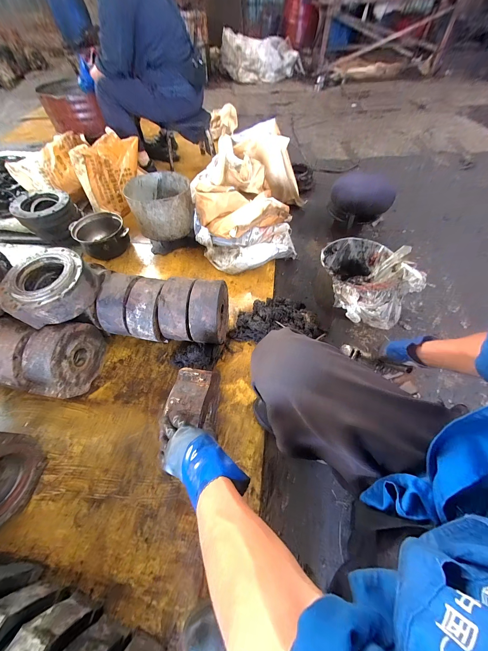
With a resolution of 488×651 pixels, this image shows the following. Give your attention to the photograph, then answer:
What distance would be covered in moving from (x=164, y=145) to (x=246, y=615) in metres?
2.448

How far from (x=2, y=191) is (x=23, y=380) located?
1506 millimetres

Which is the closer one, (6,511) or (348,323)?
(6,511)

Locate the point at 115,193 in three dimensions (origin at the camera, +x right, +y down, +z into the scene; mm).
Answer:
(-688, -704, 1244)

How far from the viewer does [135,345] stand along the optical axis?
89.5 centimetres

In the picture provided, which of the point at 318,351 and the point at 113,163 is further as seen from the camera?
the point at 113,163

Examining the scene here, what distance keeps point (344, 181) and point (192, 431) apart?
132.0 cm

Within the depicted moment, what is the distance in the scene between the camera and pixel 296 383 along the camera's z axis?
0.299 meters

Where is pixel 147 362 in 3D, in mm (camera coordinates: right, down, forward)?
(-355, 135, 862)

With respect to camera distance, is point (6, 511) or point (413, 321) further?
point (413, 321)

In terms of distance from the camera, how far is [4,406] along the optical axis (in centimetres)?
78.0

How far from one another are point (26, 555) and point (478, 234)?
2.380 meters

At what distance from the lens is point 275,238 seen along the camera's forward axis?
106.9 centimetres

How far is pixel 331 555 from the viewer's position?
56.3cm

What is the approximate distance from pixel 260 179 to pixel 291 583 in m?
1.322

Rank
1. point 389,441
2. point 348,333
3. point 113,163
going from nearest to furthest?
point 389,441 → point 348,333 → point 113,163

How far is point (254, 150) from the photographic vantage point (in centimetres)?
124.0

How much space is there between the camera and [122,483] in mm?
650

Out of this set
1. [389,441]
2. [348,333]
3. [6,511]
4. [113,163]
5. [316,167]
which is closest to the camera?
[389,441]

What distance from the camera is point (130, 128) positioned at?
146.9 cm

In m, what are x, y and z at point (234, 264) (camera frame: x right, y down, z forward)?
(-0.041, -0.276, 1.048)

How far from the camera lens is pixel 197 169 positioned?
179.2cm

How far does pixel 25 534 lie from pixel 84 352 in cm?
47.8
